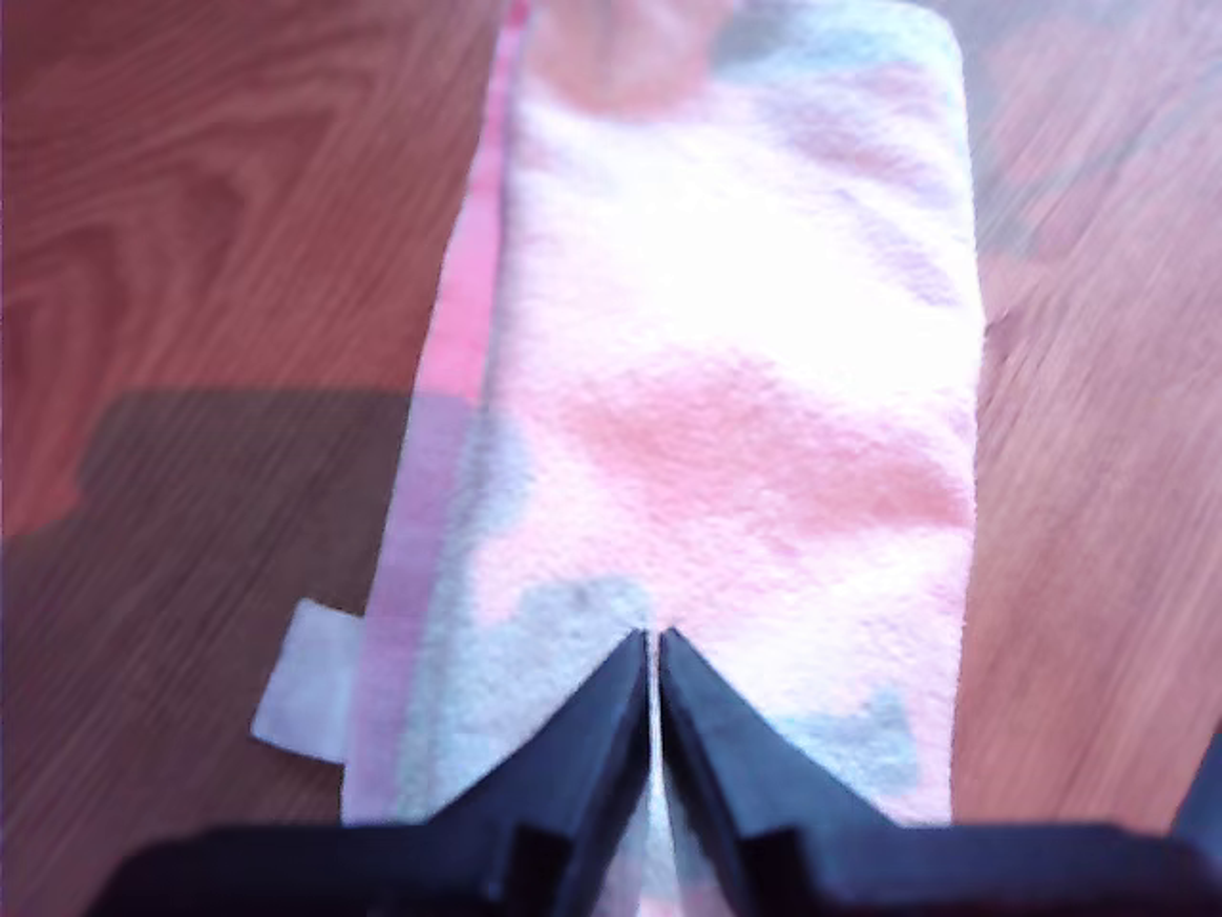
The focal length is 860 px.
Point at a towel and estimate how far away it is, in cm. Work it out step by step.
Position in the image: (694, 405)
Edges: (414, 401), (975, 427)
Span in pixels = √((975 − 414)² + (427 − 401)²) = 562 px
True span ≈ 12.9 cm
Depth = focal length × true span ÷ span in pixels = 860 × 12.9 ÷ 562 = 19.7 cm
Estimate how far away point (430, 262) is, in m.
0.21
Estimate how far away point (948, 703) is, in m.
0.18
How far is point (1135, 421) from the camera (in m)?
0.23
